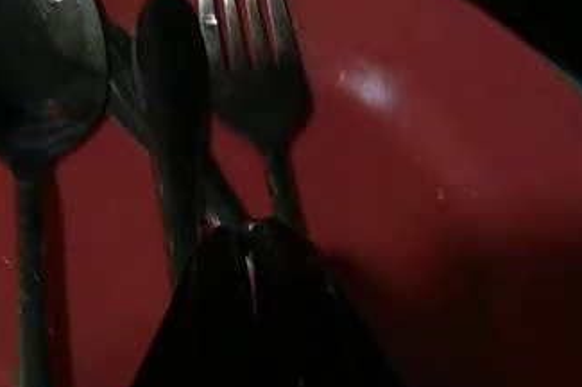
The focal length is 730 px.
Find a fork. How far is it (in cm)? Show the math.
Location: (260, 97)
Opposite edges: (212, 93), (302, 70)
Span in pixels = sqrt((302 - 212)**2 + (93 - 70)**2) = 93 px
Real span ~ 2.4 cm
Distance = focal length * real span / span in pixels = 730 * 2.4 / 93 = 18.8 cm
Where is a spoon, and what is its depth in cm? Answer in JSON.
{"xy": [22, 74], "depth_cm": 16.9}
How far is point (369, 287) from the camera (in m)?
0.161
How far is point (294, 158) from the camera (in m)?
0.177
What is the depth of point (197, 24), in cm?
18.5
